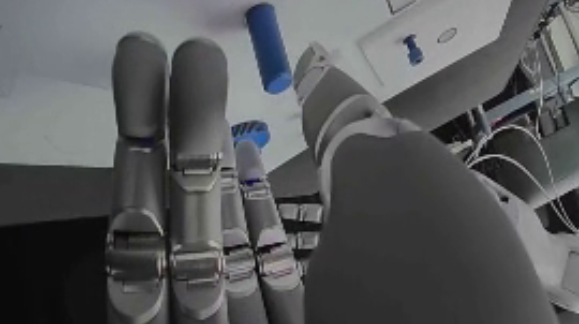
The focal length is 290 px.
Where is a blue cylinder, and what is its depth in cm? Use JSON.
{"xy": [260, 20], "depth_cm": 13.6}
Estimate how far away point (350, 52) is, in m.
0.233
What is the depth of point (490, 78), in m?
0.482
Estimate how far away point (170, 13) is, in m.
0.123
